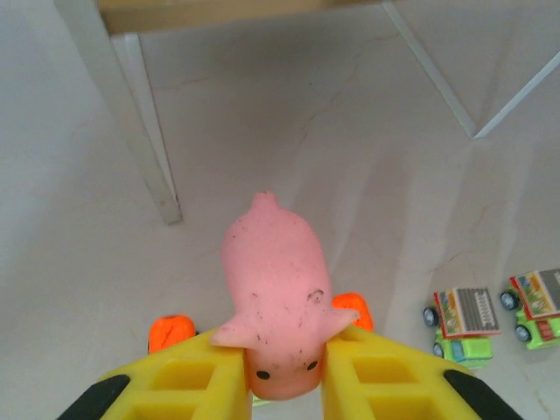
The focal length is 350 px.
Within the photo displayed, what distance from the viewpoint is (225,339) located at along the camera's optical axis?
72mm

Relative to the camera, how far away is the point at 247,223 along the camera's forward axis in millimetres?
87

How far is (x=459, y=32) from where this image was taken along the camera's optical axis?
389 mm

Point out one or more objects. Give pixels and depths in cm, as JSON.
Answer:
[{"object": "shelf leg", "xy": [141, 131], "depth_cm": 16.2}]

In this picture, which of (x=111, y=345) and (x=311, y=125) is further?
(x=311, y=125)

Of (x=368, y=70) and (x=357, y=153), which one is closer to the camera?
(x=357, y=153)

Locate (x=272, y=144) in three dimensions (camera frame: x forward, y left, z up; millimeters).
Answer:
(294, 7, 55)

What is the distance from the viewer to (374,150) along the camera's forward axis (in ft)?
0.993

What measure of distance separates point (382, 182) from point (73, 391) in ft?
0.856

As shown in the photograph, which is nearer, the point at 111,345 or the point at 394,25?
the point at 111,345

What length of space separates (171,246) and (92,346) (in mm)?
78

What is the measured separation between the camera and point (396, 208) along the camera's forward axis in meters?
0.279

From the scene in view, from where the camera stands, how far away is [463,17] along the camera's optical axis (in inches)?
15.86

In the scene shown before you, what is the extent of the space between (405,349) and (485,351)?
178 millimetres

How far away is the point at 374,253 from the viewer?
26.0cm

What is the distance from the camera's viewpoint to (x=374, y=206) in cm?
27.8

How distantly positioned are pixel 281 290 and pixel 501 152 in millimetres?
326

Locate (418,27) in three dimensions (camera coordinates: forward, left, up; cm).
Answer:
(38.5, -15.6, 20.5)
